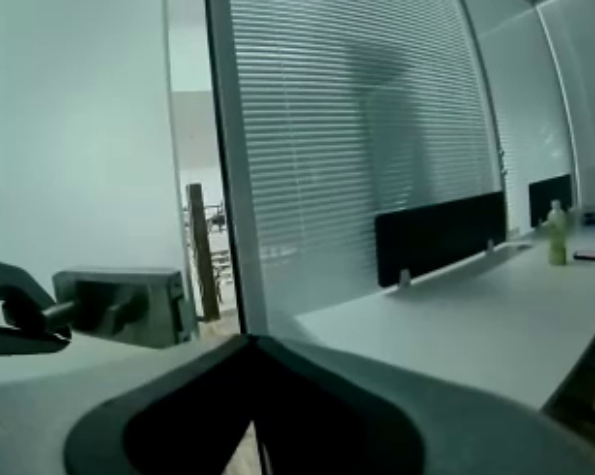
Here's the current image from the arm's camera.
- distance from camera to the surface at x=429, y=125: 39.7 inches
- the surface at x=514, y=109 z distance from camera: 50.3 inches
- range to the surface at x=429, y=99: 39.5 inches
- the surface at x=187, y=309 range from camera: 9.1 inches
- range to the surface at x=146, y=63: 22.8 inches
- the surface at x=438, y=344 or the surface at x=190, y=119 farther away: the surface at x=190, y=119
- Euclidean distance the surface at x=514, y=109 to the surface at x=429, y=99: 27.8 inches
